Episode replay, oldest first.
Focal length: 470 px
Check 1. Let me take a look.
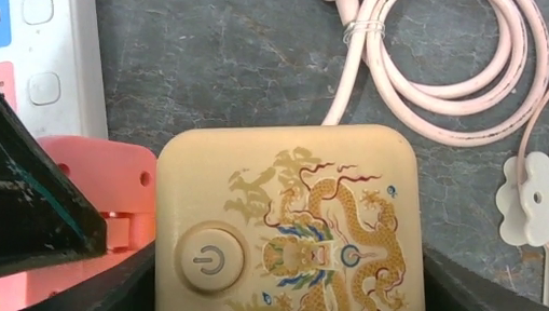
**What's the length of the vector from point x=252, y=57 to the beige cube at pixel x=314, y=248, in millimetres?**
182

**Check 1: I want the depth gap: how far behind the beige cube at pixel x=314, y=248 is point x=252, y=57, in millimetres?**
166

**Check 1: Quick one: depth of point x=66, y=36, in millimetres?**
236

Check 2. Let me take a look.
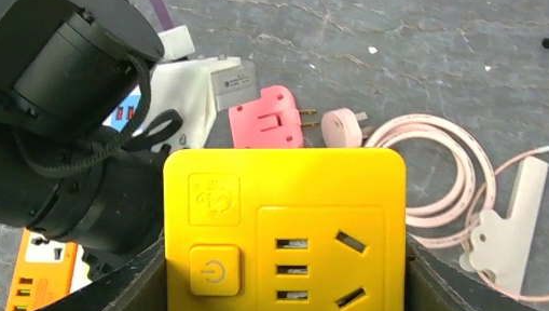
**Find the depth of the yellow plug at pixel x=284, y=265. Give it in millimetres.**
113

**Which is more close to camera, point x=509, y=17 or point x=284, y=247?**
point x=284, y=247

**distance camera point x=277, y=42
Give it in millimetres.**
442

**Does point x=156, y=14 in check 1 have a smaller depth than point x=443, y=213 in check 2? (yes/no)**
yes

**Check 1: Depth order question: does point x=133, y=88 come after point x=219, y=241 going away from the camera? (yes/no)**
yes

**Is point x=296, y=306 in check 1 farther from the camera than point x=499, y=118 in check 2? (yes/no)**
no

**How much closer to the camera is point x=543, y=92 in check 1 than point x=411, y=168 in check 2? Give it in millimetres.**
131

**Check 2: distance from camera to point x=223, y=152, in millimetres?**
113

